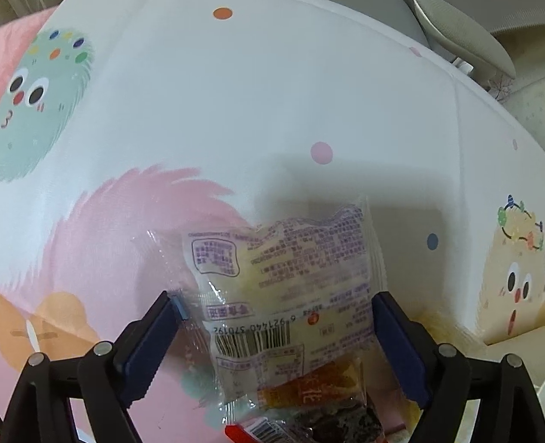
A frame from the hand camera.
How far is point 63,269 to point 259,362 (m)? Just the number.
0.11

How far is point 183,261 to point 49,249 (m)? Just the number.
0.08

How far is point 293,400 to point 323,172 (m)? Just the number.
0.12

